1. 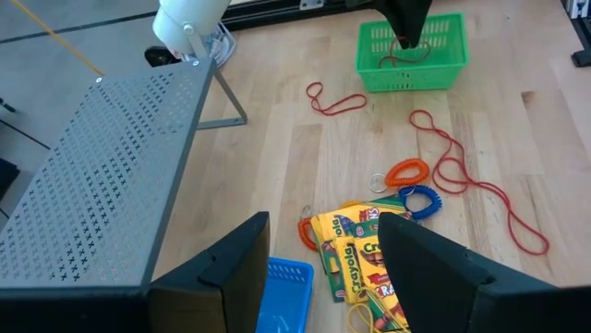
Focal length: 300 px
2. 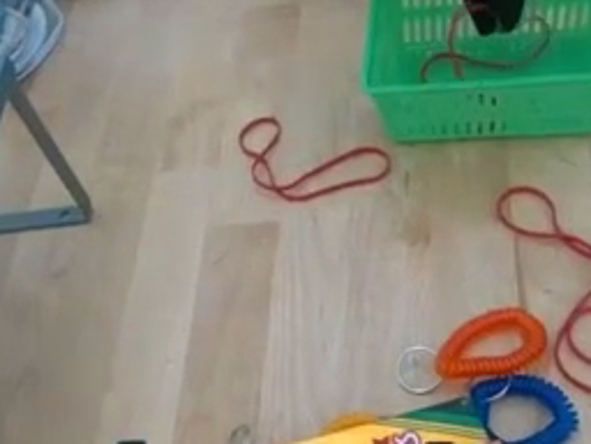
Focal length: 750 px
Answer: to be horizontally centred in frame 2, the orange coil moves left.
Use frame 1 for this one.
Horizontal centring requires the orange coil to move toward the left.
